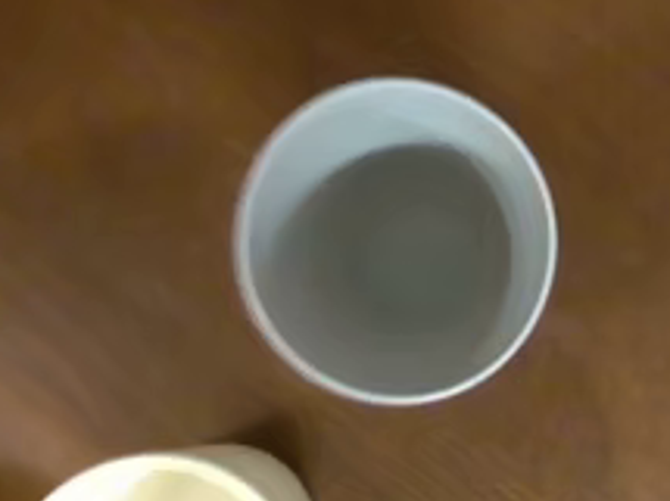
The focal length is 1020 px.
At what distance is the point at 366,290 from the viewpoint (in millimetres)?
325

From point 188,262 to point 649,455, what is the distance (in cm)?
16.3

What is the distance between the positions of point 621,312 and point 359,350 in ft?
0.305

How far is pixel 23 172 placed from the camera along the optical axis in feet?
1.146

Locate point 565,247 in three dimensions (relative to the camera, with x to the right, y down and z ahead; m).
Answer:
(0.075, -0.001, 0.323)

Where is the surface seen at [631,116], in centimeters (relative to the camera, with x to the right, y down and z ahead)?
(9.7, -4.4, 32.2)

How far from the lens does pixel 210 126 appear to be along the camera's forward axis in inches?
13.44

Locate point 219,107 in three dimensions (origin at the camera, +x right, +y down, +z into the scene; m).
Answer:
(-0.036, -0.046, 0.341)

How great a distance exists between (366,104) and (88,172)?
0.415ft

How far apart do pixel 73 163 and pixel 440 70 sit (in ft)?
0.407

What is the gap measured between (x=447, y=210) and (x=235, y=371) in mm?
87

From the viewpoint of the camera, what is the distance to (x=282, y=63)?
1.112 ft

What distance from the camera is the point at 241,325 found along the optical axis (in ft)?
1.104

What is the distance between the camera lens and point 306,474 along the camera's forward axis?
331 millimetres

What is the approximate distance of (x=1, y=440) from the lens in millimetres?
346

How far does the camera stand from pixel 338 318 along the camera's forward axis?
0.990 ft

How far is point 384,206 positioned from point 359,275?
0.024 m

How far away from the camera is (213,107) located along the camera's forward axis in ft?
1.120
